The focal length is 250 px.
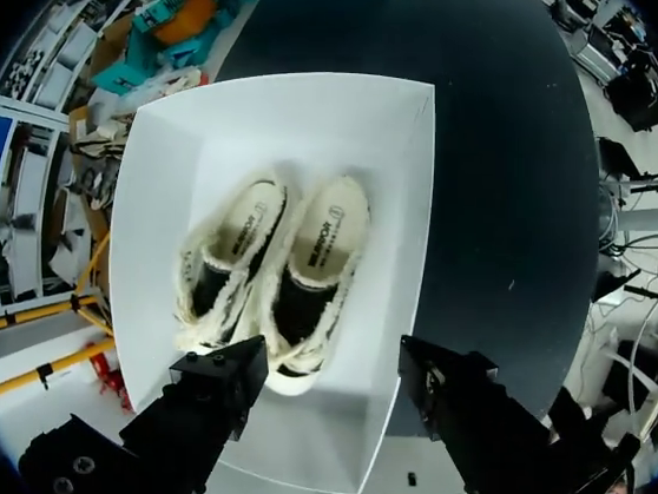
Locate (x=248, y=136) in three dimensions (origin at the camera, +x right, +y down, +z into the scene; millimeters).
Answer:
(-106, -146, 293)

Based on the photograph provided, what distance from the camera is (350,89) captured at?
166 millimetres

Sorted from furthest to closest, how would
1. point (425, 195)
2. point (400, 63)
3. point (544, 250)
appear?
1. point (400, 63)
2. point (544, 250)
3. point (425, 195)

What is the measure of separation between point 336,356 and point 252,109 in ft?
0.988

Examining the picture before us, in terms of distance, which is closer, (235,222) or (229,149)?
(235,222)

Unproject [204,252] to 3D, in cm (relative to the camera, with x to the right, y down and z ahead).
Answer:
(-12.7, 0.6, 23.3)

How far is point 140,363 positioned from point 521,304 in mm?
509

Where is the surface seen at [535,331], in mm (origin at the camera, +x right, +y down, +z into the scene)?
(299, 121, 252)

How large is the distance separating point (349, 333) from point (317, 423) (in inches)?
5.54

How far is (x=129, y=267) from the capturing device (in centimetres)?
21.5

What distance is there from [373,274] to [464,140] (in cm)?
20.9

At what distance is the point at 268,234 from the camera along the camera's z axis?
0.819 feet

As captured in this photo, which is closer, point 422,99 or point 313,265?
point 422,99

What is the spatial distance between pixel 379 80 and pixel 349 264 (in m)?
0.151

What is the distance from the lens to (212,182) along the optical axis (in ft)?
1.022

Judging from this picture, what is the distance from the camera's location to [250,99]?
0.195 meters

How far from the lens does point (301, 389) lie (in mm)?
252

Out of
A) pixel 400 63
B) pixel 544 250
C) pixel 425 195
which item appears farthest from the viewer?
pixel 400 63

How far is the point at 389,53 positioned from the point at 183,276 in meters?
0.399

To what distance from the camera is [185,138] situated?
27.0 centimetres

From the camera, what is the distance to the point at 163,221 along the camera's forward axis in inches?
10.50

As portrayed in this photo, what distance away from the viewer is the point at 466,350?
0.269m

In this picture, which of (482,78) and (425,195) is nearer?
(425,195)
